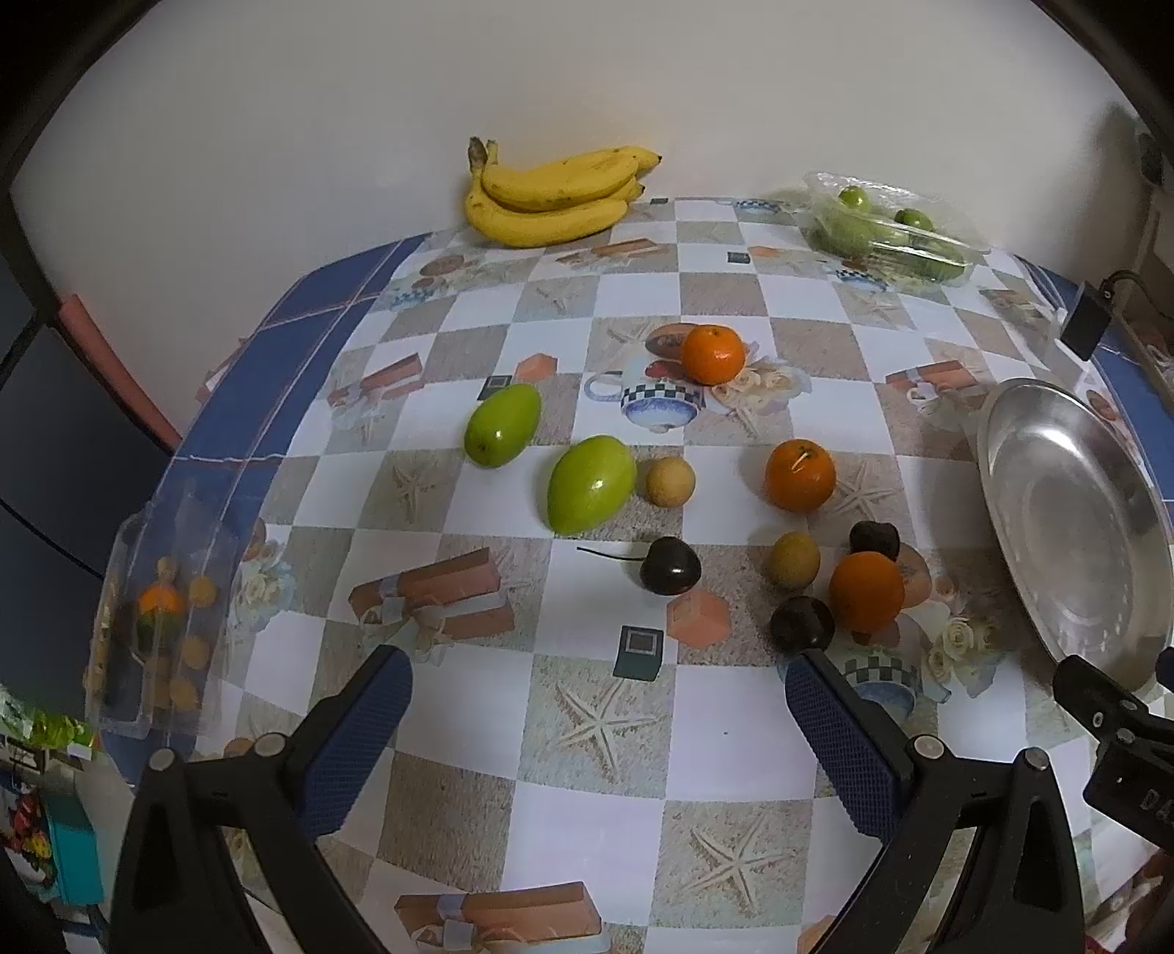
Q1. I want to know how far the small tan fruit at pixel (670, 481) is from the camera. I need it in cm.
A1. Around 21.7 cm.

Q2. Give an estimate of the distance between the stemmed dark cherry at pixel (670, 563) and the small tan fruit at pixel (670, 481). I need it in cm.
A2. Around 4.2 cm.

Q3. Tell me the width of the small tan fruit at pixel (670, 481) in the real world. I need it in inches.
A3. Around 1.0 in.

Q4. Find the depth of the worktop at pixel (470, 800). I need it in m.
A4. Around 0.171 m.

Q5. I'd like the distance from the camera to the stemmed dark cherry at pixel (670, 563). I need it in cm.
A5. Around 19.8 cm.

